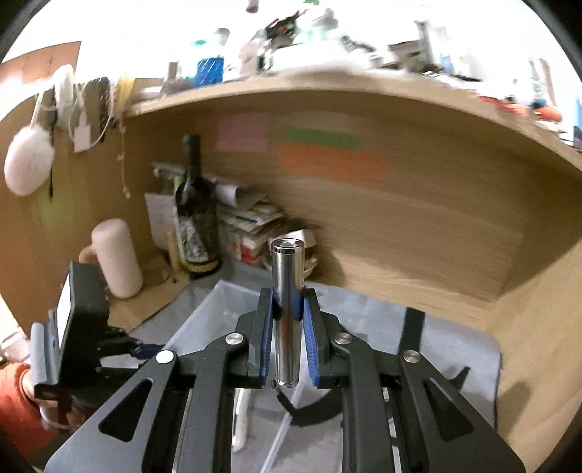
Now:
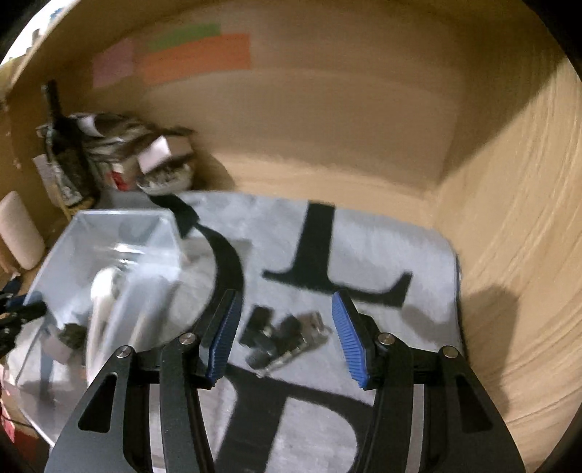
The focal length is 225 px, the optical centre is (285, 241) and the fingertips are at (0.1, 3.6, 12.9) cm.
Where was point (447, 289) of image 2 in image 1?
[491, 379]
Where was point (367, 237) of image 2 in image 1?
[445, 338]
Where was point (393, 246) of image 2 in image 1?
[460, 347]
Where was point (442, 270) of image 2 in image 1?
[490, 365]
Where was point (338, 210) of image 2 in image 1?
[427, 316]
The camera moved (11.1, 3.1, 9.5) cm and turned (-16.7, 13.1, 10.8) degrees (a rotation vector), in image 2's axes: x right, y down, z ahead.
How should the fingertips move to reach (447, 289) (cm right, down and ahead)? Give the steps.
Match in image 1: (491, 379)
Lens distortion: too large to triangulate
Depth by eye: about 21.6 cm
Right of the camera: about 19.7 cm
Down from the camera: about 5.8 cm
Offset = (right, down, depth) - fingertips = (19.7, 5.8, 21.6) - (0.1, 3.6, 12.9) = (19.6, 2.2, 8.7) cm
Between the fingers? no
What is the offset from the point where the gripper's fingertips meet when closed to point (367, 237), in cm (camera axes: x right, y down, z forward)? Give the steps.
Match in image 1: (445, 338)
Lens distortion: too large to triangulate
Depth by eye: about 28.2 cm
Right of the camera: about 10.9 cm
Down from the camera: about -0.5 cm
Offset = (right, down, depth) - fingertips = (10.9, -0.5, 28.2) - (0.1, 3.6, 12.9) = (10.8, -4.1, 15.3) cm
Between the fingers? no
